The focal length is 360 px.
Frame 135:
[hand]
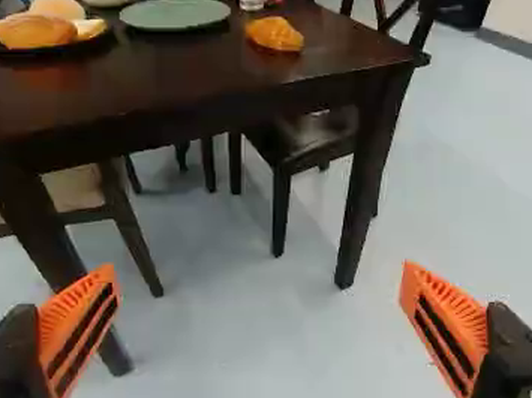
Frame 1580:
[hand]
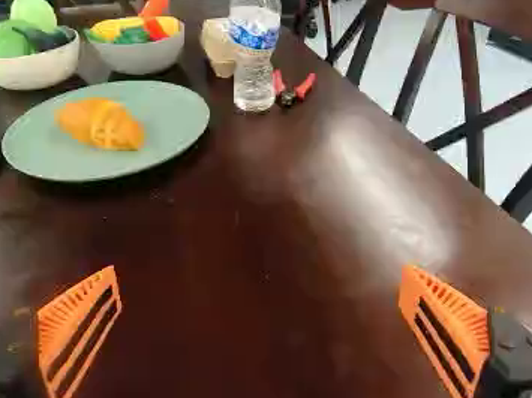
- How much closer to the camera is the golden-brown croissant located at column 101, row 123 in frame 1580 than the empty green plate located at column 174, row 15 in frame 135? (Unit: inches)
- 16.1 inches
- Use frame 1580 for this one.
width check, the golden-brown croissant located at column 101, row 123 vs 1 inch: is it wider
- yep
